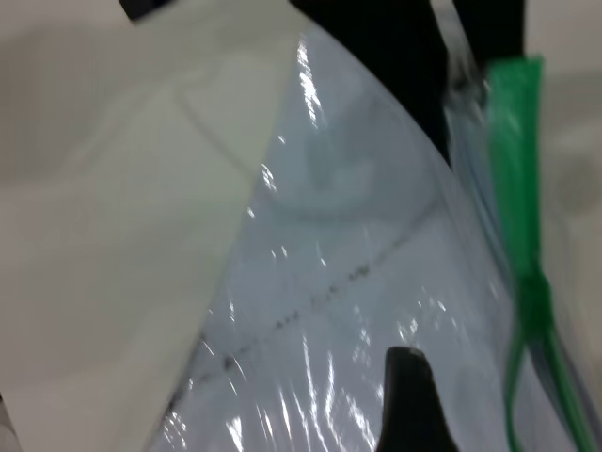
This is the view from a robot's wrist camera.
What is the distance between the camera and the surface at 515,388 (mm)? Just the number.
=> 250
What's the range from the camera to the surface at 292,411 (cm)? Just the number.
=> 28.0
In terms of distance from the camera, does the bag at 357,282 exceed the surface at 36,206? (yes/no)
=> No.
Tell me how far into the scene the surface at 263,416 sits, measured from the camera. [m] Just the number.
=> 0.284
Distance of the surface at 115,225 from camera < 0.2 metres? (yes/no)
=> No.
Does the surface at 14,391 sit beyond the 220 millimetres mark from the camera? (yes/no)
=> Yes.
